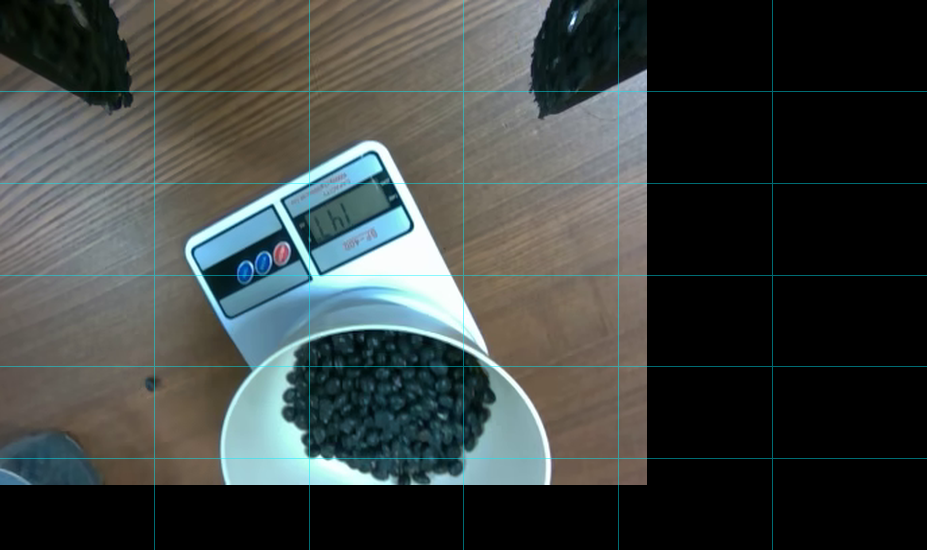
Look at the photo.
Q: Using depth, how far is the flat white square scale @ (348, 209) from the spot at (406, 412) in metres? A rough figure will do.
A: approx. 0.13 metres
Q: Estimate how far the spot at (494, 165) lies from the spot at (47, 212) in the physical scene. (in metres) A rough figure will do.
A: approx. 0.31 metres
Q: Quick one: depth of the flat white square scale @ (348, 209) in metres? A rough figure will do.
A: approx. 0.27 metres
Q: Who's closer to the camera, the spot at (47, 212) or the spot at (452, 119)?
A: the spot at (452, 119)
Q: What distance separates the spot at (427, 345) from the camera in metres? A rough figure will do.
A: approx. 0.25 metres
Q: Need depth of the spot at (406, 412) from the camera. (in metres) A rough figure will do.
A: approx. 0.26 metres
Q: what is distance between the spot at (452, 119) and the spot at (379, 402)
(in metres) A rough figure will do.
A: approx. 0.18 metres
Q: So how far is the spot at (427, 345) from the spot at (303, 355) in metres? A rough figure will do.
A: approx. 0.08 metres
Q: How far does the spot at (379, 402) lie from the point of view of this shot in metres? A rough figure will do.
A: approx. 0.26 metres
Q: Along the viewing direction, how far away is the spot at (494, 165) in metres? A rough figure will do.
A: approx. 0.28 metres
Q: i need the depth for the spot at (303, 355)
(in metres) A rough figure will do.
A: approx. 0.27 metres
